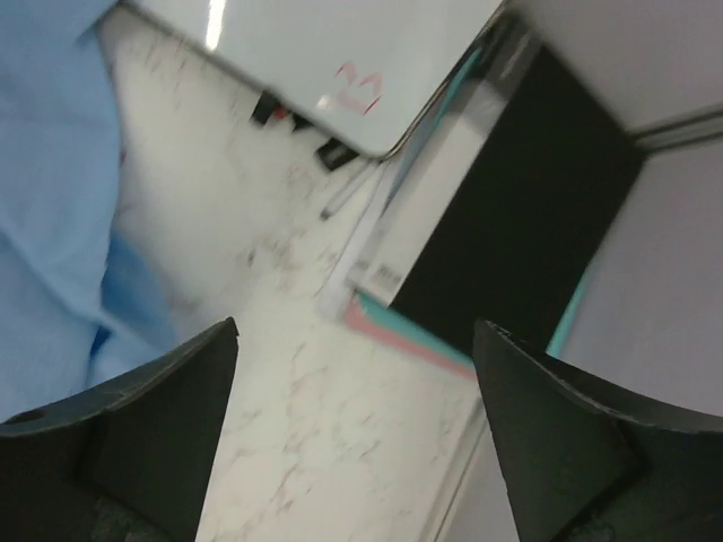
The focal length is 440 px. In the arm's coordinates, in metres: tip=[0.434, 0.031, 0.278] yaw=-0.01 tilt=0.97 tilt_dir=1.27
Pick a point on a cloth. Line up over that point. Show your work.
Cloth: pixel (84, 315)
Where the gripper would land: (242, 308)
Error right in the picture ≈ -0.120 m
Error up in the picture ≈ -0.003 m
Picture right, in the arm's axes = (cos(yaw), sin(yaw)) = (cos(-0.01), sin(-0.01)) = (1.000, -0.010)
Picture up, in the arm's axes = (-sin(yaw), cos(yaw)) = (0.010, 1.000)
Move = error right × picture right + error up × picture up = -0.120 × (1.000, -0.010) + (-0.003) × (0.010, 1.000) = (-0.120, -0.002) m
Goal = tip + move = (0.434, 0.031) + (-0.120, -0.002) = (0.314, 0.029) m
Distance to move = √((-0.120)² + (-0.002)²) = 0.120 m
Lined up to begin with (within 0.02 m)? 0.120 ≥ 0.02, so no
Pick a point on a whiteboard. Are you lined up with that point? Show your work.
Whiteboard: pixel (357, 67)
Where the gripper would land: (242, 308)
Error right in the picture ≈ 0.076 m
Error up in the picture ≈ 0.192 m
Picture right, in the arm's axes = (cos(yaw), sin(yaw)) = (cos(-0.01), sin(-0.01)) = (1.000, -0.010)
Picture up, in the arm's axes = (-sin(yaw), cos(yaw)) = (0.010, 1.000)
Move = error right × picture right + error up × picture up = 0.076 × (1.000, -0.010) + 0.192 × (0.010, 1.000) = (0.078, 0.191) m
Goal = tip + move = (0.434, 0.031) + (0.078, 0.191) = (0.512, 0.222) m
Distance to move = √(0.078² + 0.191²) = 0.206 m
Lined up (within 0.02 m)? 0.206 ≥ 0.02, so no
